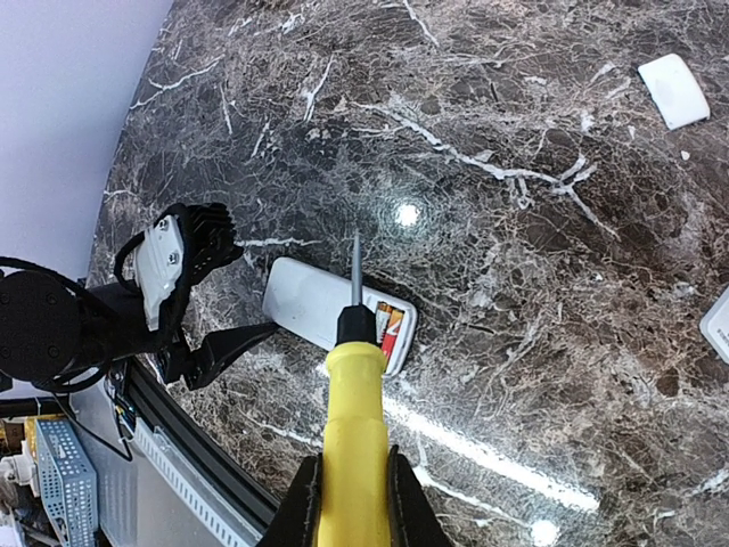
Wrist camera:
(1) How long would a straight line from the point at <271, 88> to the point at <605, 268> be (cm)? No need to be exact.
Solution: 35 cm
(2) Which is nearer in depth, the point at <693, 280> or the point at <271, 88>?
Solution: the point at <693, 280>
(3) Has the point at <388, 336> got more than 13 cm of space between it and the camera? (yes/no)
Solution: yes
(4) Quick check: how far is the point at <493, 272> from the point at <202, 320> (cm)? No need to be exact.
Solution: 30 cm
(5) Given the point at <605, 268> and the point at <265, 274>, return the one farther from the camera.
Solution: the point at <265, 274>
(6) How much more distant than the point at <493, 272> is the point at <202, 320> (cm)? No need to be exact.
Solution: 16 cm
